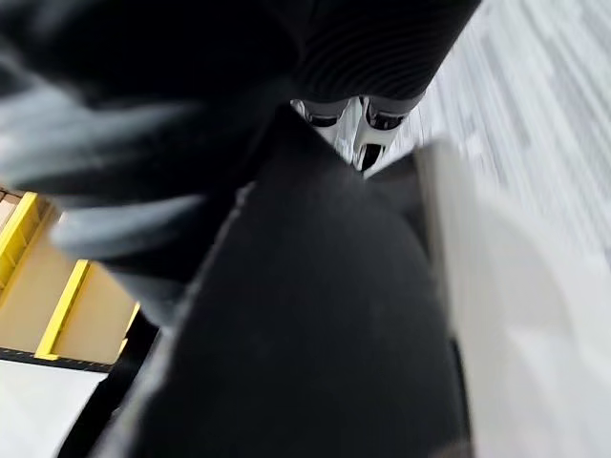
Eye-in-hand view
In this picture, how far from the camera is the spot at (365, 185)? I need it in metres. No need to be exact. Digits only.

0.08

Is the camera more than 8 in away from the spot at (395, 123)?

No.

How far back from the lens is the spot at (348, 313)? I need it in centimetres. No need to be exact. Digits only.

6

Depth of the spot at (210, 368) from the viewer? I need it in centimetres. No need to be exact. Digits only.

4

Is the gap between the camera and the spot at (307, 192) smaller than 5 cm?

No.

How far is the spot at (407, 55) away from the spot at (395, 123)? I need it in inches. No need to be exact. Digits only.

2

